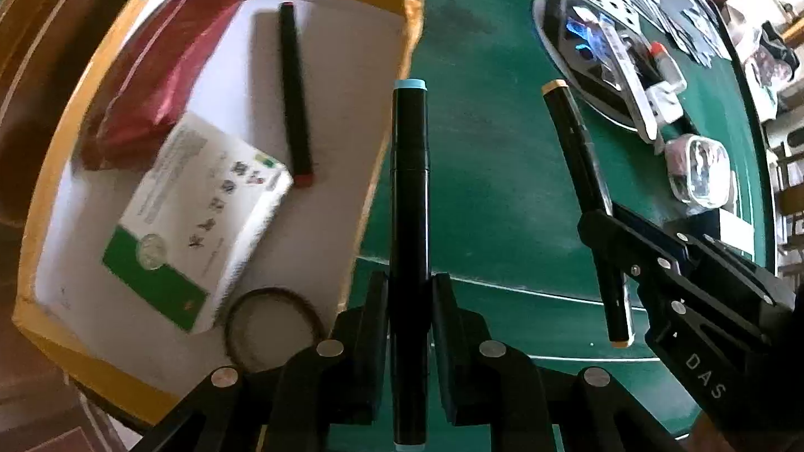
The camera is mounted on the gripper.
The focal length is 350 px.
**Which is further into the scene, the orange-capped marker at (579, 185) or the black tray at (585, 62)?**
the black tray

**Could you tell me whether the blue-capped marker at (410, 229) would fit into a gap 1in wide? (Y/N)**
Y

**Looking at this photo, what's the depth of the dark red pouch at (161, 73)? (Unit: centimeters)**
17.7cm

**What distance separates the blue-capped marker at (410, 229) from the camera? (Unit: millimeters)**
117mm

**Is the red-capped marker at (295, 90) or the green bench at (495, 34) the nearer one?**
the red-capped marker

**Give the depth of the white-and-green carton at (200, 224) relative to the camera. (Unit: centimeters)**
14.8cm

